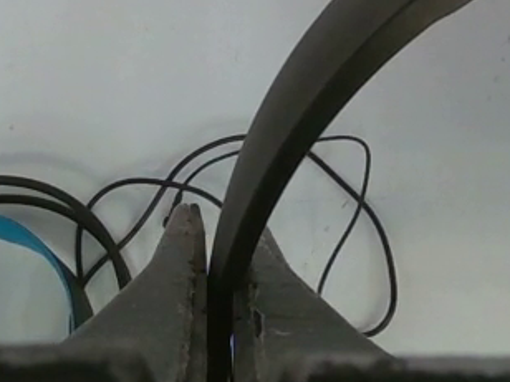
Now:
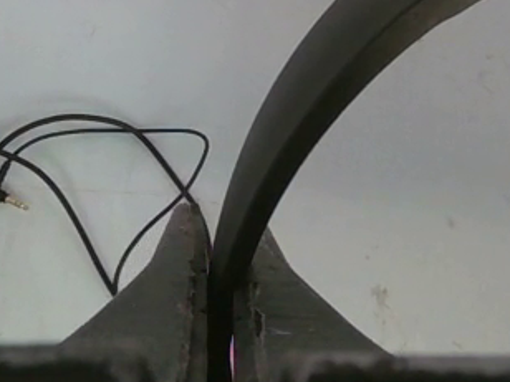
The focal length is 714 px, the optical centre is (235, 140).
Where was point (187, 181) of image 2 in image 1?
[360, 186]
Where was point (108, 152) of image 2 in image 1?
hidden
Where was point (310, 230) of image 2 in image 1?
[488, 209]
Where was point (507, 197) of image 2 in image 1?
out of view
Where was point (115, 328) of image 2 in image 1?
on the gripper
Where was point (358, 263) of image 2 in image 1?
out of view
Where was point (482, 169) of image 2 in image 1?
out of view
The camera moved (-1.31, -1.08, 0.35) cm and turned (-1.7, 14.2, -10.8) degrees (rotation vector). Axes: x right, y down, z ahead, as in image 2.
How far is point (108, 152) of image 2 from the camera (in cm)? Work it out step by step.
In image 1: hidden, so can't triangulate
Estimated depth ≈ 44.1 cm
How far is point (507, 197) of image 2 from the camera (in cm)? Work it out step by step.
In image 1: out of view, so can't triangulate
Estimated depth ≈ 48.0 cm
